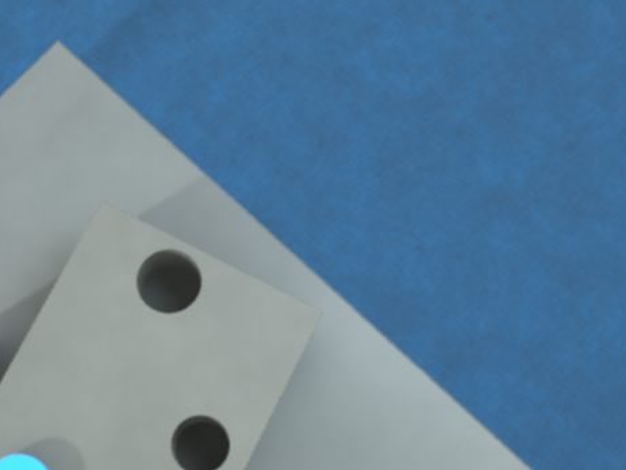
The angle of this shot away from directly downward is 14 deg.
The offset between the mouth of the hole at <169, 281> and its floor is 56 millimeters.
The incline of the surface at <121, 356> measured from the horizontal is 0 deg.
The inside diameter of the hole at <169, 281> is 39 millimeters.
